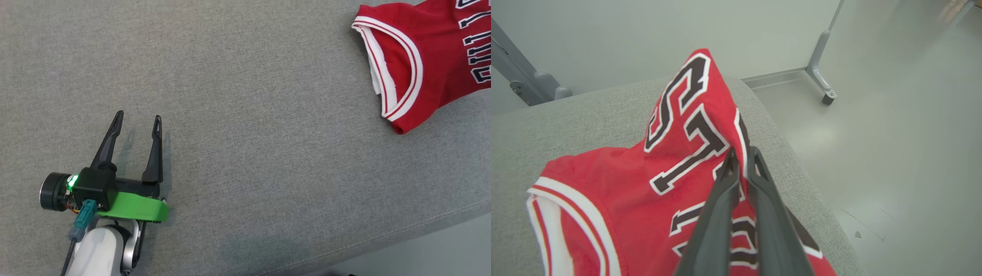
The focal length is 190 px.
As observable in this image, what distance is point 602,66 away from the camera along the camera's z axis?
55.4cm

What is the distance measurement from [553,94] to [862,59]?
130.7 centimetres

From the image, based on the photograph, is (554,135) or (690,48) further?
(690,48)

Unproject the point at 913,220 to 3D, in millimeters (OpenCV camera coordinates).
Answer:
(509, 241, 525)

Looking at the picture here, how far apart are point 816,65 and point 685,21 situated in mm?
591

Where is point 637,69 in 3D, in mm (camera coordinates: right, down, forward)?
(-320, -219, 602)

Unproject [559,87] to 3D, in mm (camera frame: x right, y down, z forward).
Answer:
(-521, -147, 536)

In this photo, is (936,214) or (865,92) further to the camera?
(865,92)

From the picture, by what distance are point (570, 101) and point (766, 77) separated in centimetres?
72.3

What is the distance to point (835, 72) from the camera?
921 millimetres

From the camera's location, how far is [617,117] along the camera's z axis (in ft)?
0.84

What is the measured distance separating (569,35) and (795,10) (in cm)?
68.4

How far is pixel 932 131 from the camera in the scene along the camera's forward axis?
2.350 ft

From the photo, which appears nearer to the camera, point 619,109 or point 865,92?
point 619,109

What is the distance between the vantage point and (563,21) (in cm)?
43.5

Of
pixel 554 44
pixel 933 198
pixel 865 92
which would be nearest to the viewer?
pixel 554 44

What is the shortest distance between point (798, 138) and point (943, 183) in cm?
49.3

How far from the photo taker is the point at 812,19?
2.317 feet

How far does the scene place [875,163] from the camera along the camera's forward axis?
24.61 inches

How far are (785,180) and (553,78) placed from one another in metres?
0.69

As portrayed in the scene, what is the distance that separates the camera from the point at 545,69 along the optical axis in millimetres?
496

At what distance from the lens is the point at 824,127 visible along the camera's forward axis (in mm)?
716

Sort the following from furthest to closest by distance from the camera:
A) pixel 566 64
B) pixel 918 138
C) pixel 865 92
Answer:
1. pixel 865 92
2. pixel 918 138
3. pixel 566 64
